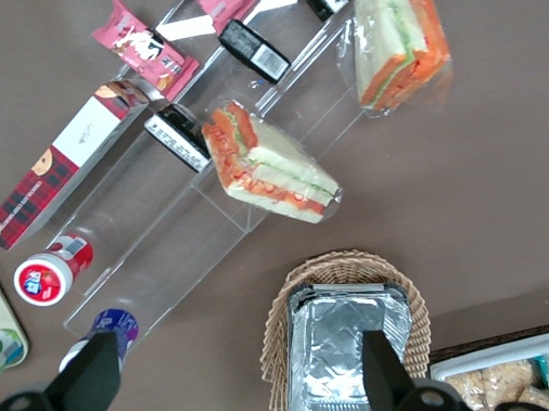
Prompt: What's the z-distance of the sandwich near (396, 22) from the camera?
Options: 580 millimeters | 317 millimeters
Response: 317 millimeters

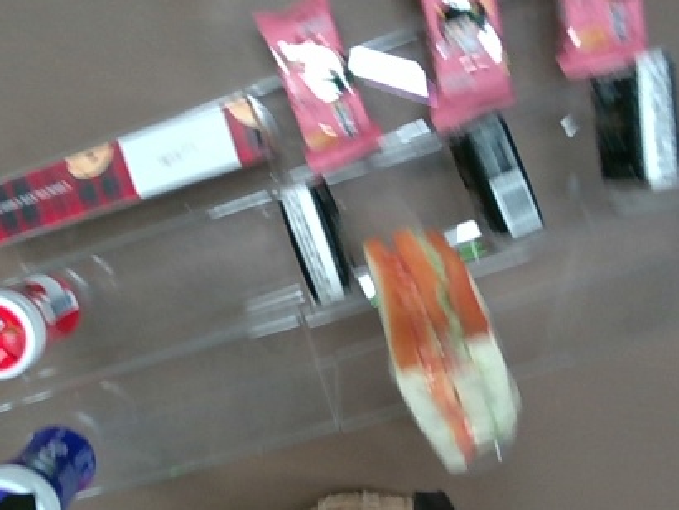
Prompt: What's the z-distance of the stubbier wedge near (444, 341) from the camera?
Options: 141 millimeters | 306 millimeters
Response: 306 millimeters

